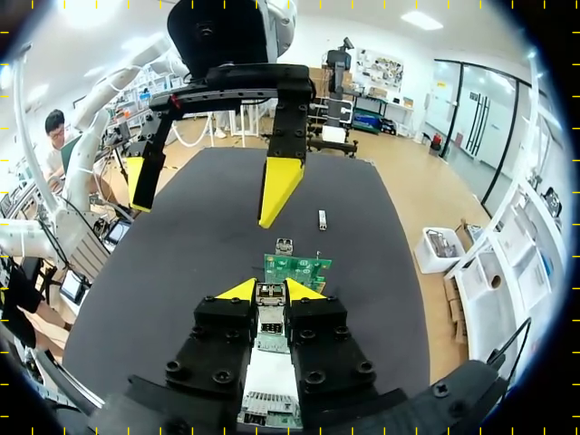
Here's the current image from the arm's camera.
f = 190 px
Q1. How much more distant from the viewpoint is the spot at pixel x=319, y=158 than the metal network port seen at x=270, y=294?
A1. The spot at pixel x=319, y=158 is farther by 21.8 inches.

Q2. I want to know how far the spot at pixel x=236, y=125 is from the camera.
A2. Estimated at 116.1 inches.

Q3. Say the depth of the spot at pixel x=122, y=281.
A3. I'd estimate 10.9 inches.

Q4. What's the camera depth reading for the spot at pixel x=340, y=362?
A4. 1.9 inches from the camera.

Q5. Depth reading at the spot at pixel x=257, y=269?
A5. Depth: 13.0 inches.

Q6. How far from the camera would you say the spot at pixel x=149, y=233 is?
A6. 14.9 inches or so.

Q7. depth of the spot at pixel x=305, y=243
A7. It's 14.8 inches away.

